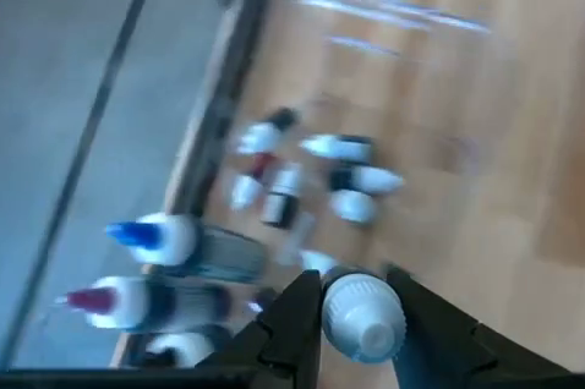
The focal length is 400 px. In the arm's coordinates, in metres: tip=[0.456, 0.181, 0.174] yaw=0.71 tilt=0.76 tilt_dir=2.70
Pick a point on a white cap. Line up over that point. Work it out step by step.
White cap: at (364, 322)
Going straight down, the gripper lands at: (361, 292)
Error right in the picture ≈ 0.009 m
Error up in the picture ≈ -0.011 m
Picture right, in the arm's axes = (cos(yaw), sin(yaw)) = (cos(0.71), sin(0.71)) = (0.758, 0.652)
Picture up, in the arm's axes = (-sin(yaw), cos(yaw)) = (-0.652, 0.758)
Move = error right × picture right + error up × picture up = 0.009 × (0.758, 0.652) + (-0.011) × (-0.652, 0.758) = (0.014, -0.002) m
Goal = tip + move = (0.456, 0.181) + (0.014, -0.002) = (0.470, 0.179) m
Distance to move = √(0.014² + (-0.002)²) = 0.014 m
Lined up to begin with (within 0.02 m)? 0.014 < 0.02, so yes
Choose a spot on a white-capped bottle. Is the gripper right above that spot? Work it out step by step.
White-capped bottle: at (197, 250)
Going straight down, the gripper lands at: (361, 292)
Error right in the picture ≈ -0.110 m
Error up in the picture ≈ 0.039 m
Picture right, in the arm's axes = (cos(yaw), sin(yaw)) = (cos(0.71), sin(0.71)) = (0.758, 0.652)
Picture up, in the arm's axes = (-sin(yaw), cos(yaw)) = (-0.652, 0.758)
Move = error right × picture right + error up × picture up = -0.110 × (0.758, 0.652) + 0.039 × (-0.652, 0.758) = (-0.109, -0.042) m
Goal = tip + move = (0.456, 0.181) + (-0.109, -0.042) = (0.347, 0.139) m
Distance to move = √((-0.109)² + (-0.042)²) = 0.117 m
Lined up (within 0.02 m)? 0.117 ≥ 0.02, so no
